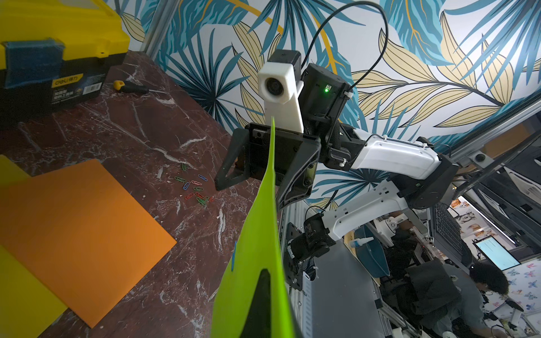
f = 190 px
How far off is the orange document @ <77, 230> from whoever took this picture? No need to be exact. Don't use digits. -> Eleven inches.
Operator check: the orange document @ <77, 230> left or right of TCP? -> Left.
